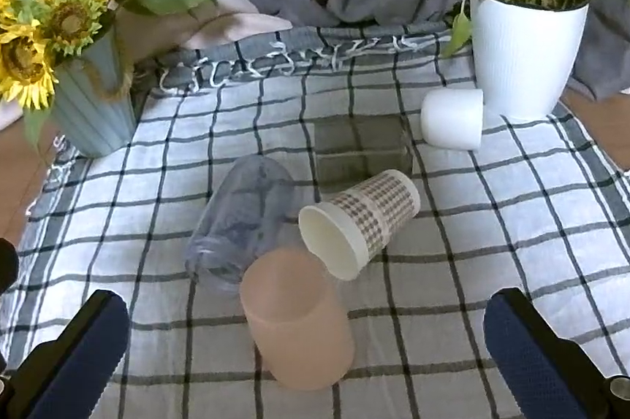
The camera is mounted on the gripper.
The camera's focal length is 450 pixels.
Prompt: How wide do my fingers need to spread to hold the bottle?
(a) 4.8 centimeters
(b) 8.4 centimeters
Response: b

Prompt: Estimate how far the bottle near column 242, row 224 lies from the paper cup near column 362, row 224 in the physical scene.
(a) 51.7 centimeters
(b) 10.9 centimeters
(c) 23.8 centimeters
(d) 5.0 centimeters
Response: b

Prompt: Depth reading at the cloth?
(a) 11.2 centimeters
(b) 6.8 centimeters
(c) 18.6 centimeters
(d) 30.7 centimeters
Response: d

Prompt: Of the paper cup and the pale blue ribbed vase, which lies nearer to the camera?
(a) the paper cup
(b) the pale blue ribbed vase
Response: a

Prompt: How far from the pale blue ribbed vase near column 97, row 110 is the cloth near column 372, row 395?
(a) 27.1 centimeters
(b) 46.0 centimeters
Response: b

